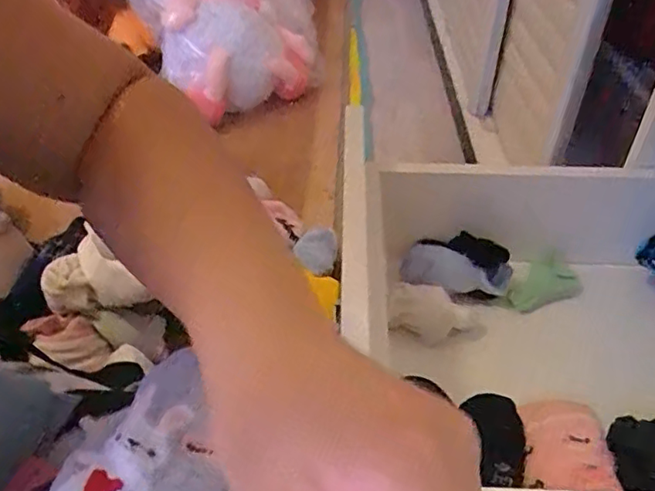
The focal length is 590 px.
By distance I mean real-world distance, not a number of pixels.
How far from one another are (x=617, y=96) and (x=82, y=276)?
0.69 m

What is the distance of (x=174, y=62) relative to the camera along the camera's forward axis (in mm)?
1004

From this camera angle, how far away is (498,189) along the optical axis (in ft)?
2.34

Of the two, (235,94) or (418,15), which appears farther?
(418,15)

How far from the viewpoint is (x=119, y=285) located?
0.56m

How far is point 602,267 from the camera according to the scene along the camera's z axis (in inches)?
24.85

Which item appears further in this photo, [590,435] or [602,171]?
[602,171]

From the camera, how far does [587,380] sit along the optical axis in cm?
61.3

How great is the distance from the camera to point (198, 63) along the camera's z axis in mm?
962

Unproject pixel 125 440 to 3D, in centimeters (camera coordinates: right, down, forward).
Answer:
(-8.1, 7.9, 23.6)

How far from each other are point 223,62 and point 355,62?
1.127ft

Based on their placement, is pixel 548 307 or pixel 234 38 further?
pixel 234 38

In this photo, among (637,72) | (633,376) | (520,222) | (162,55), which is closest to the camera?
(633,376)

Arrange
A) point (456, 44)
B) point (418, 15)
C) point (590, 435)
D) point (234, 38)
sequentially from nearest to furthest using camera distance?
point (590, 435) < point (234, 38) < point (456, 44) < point (418, 15)

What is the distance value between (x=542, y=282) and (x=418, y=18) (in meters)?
1.03

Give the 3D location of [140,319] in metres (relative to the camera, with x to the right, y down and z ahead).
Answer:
(-0.179, 0.070, 0.560)

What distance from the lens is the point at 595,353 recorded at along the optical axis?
60.5 centimetres

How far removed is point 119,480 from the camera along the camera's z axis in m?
0.22

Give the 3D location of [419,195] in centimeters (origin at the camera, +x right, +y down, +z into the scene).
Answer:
(13.0, -7.0, 83.0)

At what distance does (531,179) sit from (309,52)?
524 millimetres

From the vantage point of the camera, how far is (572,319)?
2.035 ft

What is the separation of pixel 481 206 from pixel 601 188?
177 millimetres

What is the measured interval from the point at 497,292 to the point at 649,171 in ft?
0.62
